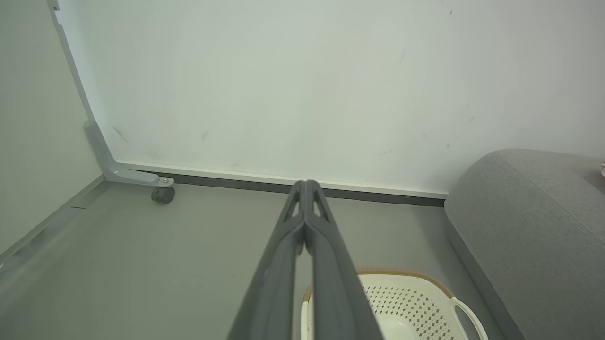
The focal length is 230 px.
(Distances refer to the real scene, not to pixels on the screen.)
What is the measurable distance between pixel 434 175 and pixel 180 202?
2.774 ft

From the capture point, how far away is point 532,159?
508 millimetres

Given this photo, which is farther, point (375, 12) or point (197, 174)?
point (197, 174)

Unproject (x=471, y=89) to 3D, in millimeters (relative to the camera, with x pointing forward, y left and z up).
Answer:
(608, -460, 249)

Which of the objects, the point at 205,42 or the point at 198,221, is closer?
the point at 205,42

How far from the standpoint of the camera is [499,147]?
0.708 m

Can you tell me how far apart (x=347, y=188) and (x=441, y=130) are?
33.7 cm

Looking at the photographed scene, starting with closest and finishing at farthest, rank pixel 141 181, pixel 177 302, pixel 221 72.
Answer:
pixel 177 302, pixel 221 72, pixel 141 181

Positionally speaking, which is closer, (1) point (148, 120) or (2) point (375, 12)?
(2) point (375, 12)

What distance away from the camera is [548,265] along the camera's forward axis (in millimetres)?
388

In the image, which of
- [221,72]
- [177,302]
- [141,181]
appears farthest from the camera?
[141,181]

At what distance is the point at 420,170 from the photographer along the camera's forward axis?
0.760 meters

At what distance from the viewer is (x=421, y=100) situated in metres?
0.627

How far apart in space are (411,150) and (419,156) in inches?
1.49

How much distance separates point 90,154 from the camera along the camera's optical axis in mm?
603

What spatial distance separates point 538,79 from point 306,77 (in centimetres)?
64.0

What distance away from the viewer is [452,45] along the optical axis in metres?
0.548

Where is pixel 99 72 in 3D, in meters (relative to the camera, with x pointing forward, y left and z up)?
(0.578, 0.554, 0.290)

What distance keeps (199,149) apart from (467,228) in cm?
80.1

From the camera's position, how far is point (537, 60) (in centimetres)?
56.0

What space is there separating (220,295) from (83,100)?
23.98 inches

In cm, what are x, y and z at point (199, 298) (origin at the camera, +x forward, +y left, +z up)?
(50.5, 23.9, -26.9)

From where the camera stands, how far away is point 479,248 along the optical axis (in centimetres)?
53.6
